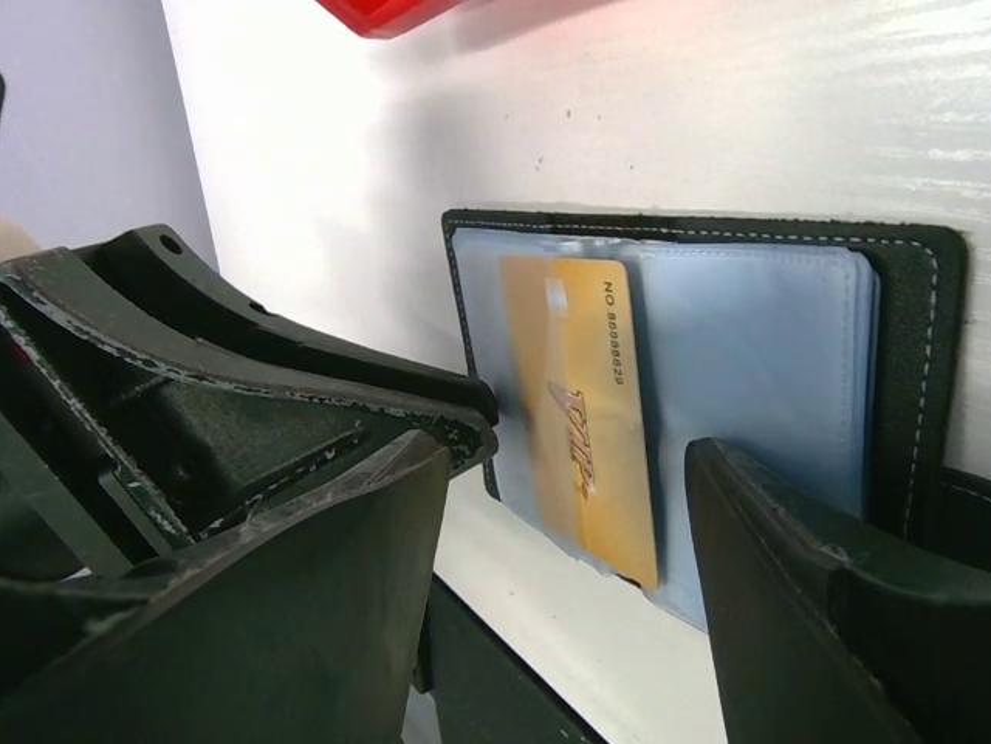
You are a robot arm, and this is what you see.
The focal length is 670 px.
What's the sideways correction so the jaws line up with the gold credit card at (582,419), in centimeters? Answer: For the fingers to line up with the gold credit card at (582,419), the hand should shift 0.4 centimetres to the right.
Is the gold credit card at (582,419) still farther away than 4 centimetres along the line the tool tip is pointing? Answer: No
